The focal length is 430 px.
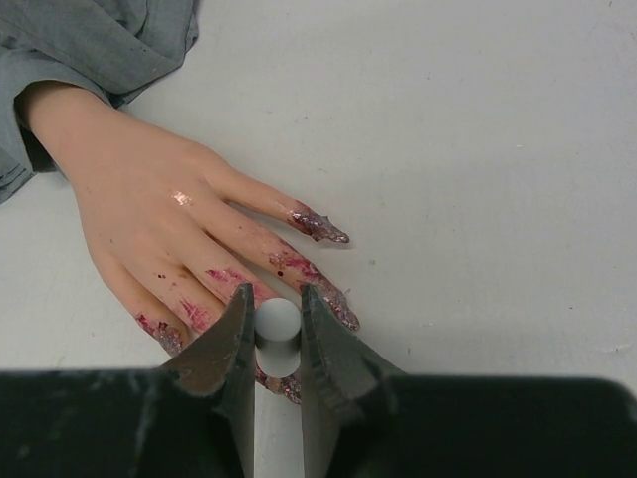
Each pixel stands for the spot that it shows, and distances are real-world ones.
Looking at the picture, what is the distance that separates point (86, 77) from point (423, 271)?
22.8 centimetres

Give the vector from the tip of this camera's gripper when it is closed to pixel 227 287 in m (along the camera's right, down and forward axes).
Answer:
(-0.025, 0.001, 0.025)

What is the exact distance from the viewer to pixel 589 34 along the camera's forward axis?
20.6 centimetres

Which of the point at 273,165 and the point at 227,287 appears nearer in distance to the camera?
the point at 227,287

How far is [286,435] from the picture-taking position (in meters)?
0.176

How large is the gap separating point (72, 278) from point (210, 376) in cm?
21.4

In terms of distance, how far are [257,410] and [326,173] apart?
117 millimetres

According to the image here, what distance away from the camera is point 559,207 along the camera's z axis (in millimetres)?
180

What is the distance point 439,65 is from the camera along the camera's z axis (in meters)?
0.224

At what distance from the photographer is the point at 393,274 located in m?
0.189

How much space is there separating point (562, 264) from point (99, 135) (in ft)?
0.711

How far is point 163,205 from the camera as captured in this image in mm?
186

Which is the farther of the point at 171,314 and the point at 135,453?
the point at 171,314

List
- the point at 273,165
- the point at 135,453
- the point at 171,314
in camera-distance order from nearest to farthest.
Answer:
the point at 135,453 < the point at 171,314 < the point at 273,165

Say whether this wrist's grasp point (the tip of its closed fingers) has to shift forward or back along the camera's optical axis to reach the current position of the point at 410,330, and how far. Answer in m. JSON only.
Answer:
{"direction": "forward", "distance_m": 0.030}

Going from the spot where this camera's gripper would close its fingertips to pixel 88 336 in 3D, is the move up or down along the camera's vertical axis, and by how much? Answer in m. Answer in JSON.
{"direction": "down", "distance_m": 0.034}

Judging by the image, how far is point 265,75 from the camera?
259 mm

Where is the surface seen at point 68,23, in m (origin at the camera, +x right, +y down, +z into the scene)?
(-0.142, -0.123, 0.233)

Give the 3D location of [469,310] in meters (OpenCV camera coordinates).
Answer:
(0.060, 0.028, 0.175)

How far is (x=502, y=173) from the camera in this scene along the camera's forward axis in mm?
193

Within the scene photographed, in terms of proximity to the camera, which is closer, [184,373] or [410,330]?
[184,373]

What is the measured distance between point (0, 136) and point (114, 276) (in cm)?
13.2

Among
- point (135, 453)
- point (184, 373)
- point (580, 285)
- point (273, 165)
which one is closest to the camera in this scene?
point (135, 453)

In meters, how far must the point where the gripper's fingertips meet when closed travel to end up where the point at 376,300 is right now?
0.054

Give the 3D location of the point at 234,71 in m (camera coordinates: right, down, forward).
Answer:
(-0.053, -0.106, 0.268)

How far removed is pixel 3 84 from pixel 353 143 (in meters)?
0.200

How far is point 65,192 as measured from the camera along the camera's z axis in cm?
27.4
